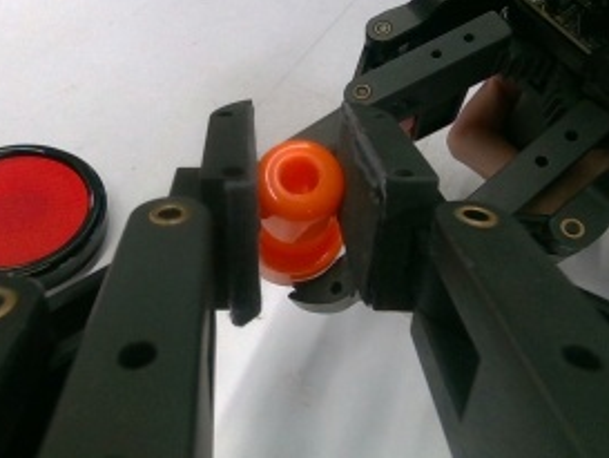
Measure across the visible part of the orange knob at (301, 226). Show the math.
Actual size: about 3.1 cm
Endpoints: (301, 141), (301, 280)
Apparent size = 280 - 141 = 139 px
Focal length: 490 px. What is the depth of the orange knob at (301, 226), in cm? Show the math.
Depth = focal length * actual size / apparent size = 490 * 3.1 / 139 = 10.9 cm
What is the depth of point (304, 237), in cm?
10.5
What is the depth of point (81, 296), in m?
0.07
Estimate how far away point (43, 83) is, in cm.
25.5
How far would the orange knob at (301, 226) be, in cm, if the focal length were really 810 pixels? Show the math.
Depth = focal length * actual size / apparent size = 810 * 3.1 / 139 = 18.1 cm
